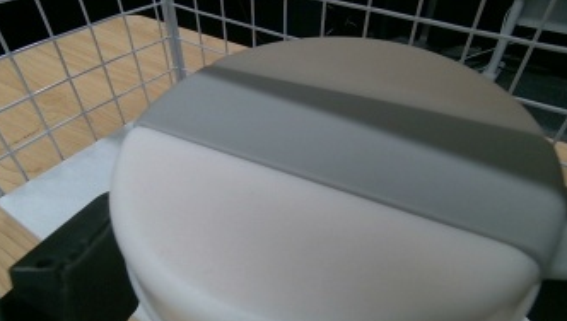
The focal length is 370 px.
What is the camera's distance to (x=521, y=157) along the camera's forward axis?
6.9 cm

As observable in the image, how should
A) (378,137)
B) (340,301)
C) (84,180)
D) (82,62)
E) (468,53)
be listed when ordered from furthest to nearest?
(468,53) → (82,62) → (84,180) → (378,137) → (340,301)

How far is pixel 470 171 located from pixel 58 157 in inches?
11.24

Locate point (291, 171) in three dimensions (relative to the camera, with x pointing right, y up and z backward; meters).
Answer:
(0.001, -0.002, -0.068)

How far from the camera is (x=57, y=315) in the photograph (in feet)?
0.208

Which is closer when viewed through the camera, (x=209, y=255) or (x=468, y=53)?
(x=209, y=255)

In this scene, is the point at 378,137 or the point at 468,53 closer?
the point at 378,137

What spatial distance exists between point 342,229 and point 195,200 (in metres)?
0.026

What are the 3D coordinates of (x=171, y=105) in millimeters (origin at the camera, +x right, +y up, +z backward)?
(-24, 12, -82)

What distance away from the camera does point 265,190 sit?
0.066 meters

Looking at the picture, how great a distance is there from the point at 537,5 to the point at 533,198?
1857mm

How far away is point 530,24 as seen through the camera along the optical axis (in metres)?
1.551

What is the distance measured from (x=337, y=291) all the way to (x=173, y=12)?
266mm

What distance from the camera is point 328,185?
2.59 inches

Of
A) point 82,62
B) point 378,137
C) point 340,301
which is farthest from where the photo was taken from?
point 82,62

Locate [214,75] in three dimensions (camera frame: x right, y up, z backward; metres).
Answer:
(-0.016, 0.020, -0.088)

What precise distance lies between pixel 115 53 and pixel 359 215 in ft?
1.350

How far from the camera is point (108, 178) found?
9.15 inches

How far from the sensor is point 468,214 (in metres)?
0.061

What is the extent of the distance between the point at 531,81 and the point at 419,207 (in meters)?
2.023

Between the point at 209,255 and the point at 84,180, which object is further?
the point at 84,180

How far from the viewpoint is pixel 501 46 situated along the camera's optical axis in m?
1.631

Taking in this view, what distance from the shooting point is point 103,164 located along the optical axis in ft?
0.793
